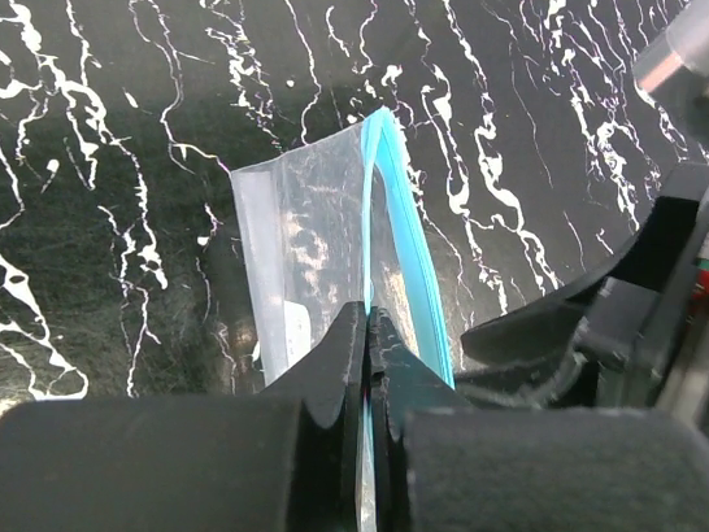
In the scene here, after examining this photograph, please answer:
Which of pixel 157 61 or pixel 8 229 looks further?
pixel 157 61

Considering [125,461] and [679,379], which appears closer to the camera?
[125,461]

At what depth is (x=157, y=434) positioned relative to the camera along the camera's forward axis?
3.4cm

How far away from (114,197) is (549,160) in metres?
0.33

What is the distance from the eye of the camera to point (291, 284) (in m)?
0.31

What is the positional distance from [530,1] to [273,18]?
0.807 feet

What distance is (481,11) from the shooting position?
0.42 metres

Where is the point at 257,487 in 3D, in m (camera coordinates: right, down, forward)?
(-0.007, 0.016, 0.036)

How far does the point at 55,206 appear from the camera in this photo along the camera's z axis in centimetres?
28.5

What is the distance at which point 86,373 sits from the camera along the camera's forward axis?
27.8cm

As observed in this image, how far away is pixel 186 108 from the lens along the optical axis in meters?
0.32

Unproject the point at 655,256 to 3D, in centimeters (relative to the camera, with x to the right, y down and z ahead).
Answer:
(8.5, -0.3, 13.9)

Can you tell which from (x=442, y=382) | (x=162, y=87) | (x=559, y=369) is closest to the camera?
(x=442, y=382)

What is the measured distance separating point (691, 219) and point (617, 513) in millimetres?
125

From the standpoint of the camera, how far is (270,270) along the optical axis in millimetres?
314

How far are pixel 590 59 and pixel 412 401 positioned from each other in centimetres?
48.7

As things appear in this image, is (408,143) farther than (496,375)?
Yes

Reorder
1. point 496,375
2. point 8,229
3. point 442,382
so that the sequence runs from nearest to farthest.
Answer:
point 442,382 → point 496,375 → point 8,229

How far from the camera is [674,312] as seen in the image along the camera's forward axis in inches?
4.08

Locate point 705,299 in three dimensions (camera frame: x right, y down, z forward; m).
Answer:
(0.079, 0.008, 0.110)

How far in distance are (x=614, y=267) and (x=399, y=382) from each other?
3.78 inches

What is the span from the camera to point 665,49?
0.08m

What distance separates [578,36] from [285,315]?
383 mm
